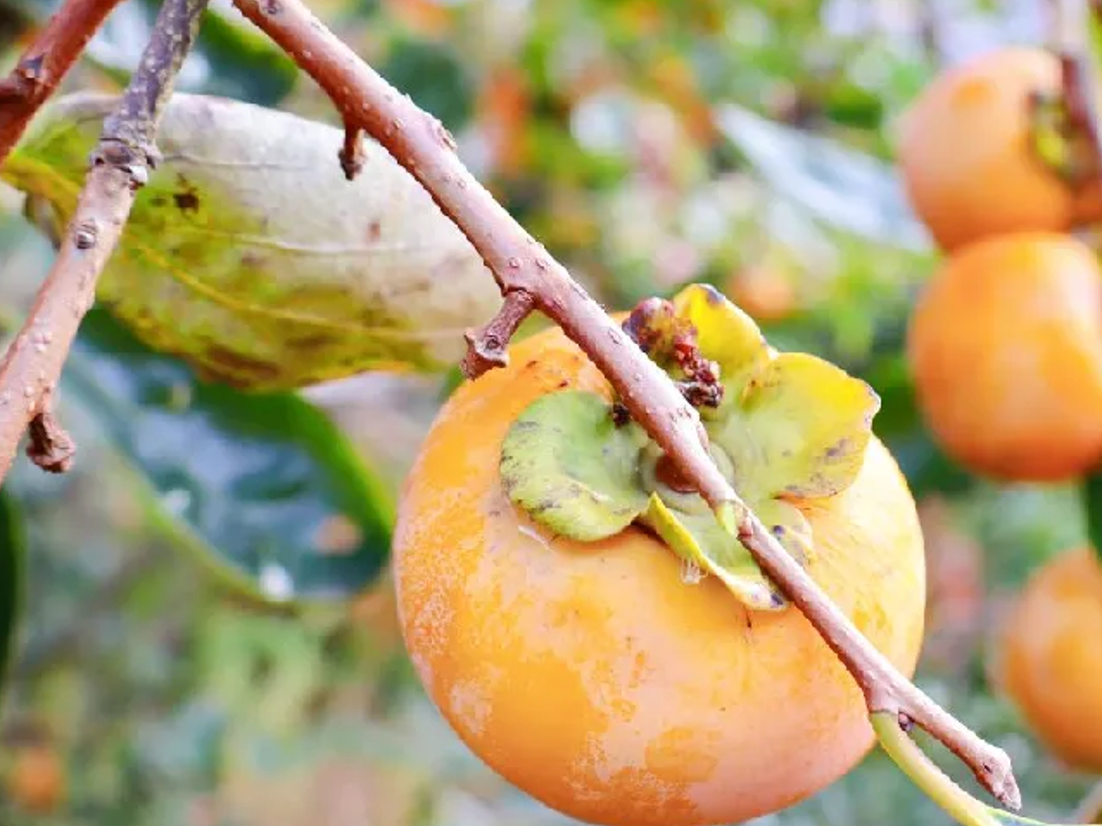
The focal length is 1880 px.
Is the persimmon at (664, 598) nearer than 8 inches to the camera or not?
no
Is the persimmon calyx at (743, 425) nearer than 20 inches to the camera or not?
yes
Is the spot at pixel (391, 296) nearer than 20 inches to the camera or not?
yes
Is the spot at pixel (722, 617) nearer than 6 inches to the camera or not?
no
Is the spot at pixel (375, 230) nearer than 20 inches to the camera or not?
yes
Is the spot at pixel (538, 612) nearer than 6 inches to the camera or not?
no
